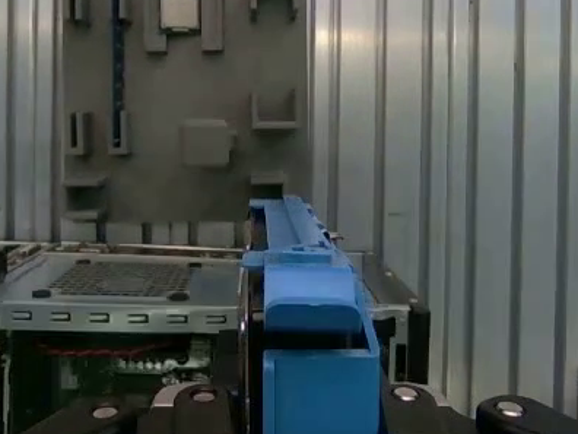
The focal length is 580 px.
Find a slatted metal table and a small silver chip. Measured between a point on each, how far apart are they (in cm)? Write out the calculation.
Slatted metal table: pixel (494, 69), depth ≈ 49.9 cm
Small silver chip: pixel (180, 9), depth ≈ 48.4 cm
Offset in the image plane ≈ 27.3 cm
Depth offset = 49.9 − 48.4 = 1.5 cm
Distance = √(offset in the image plane² + depth offset²) = √(27.3² + 1.5²) = 27.3 cm
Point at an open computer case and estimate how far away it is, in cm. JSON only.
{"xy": [83, 279], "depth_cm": 37.2}
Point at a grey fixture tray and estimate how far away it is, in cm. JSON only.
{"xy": [189, 98], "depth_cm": 49.3}
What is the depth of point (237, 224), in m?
0.499
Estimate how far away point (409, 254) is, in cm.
49.9
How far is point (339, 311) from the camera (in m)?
0.109
